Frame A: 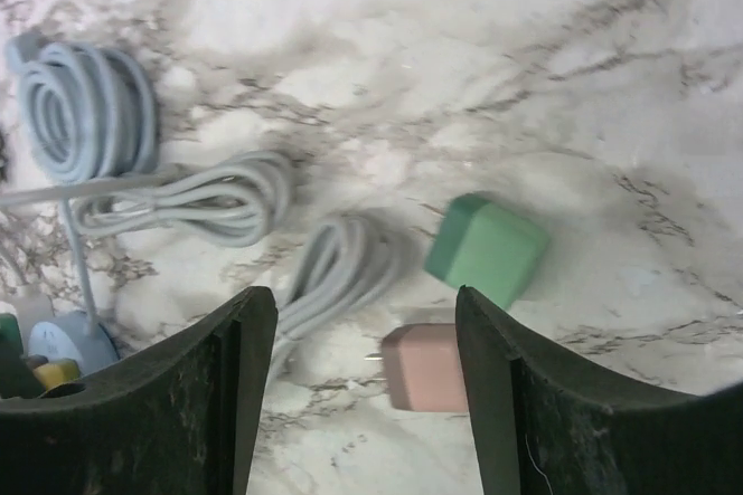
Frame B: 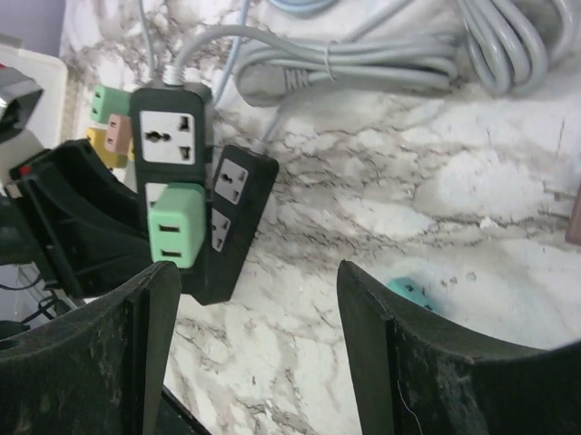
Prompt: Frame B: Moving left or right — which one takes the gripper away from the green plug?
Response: Right

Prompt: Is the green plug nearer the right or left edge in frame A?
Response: Right

